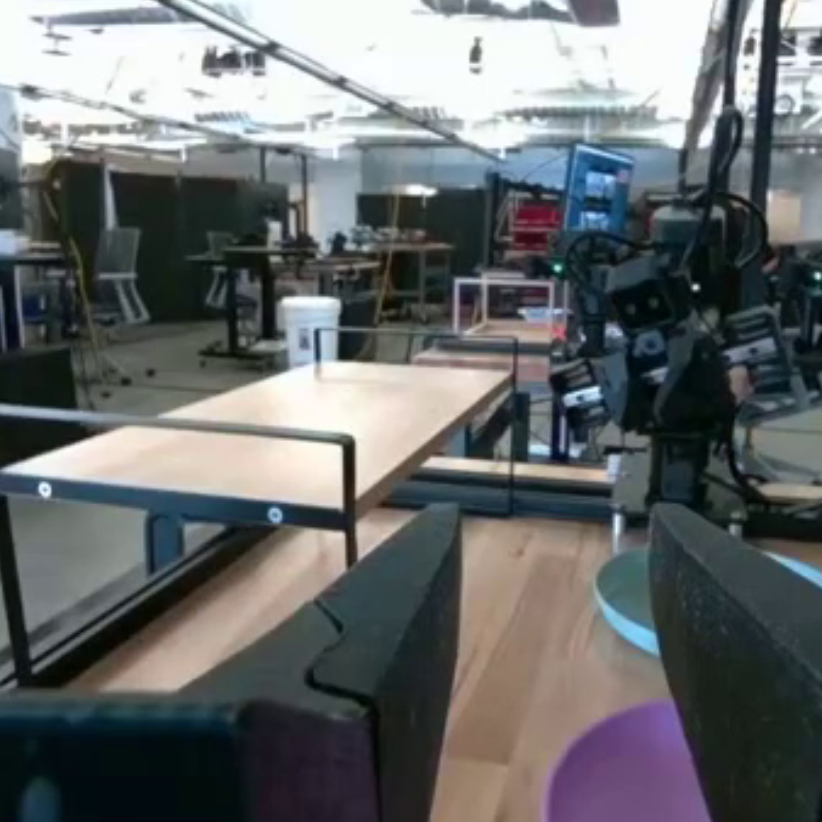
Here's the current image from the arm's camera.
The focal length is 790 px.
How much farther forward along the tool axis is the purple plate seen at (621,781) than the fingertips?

204 mm

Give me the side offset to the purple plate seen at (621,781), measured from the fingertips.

Right 52 mm

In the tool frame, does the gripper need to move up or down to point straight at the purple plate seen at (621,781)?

Down

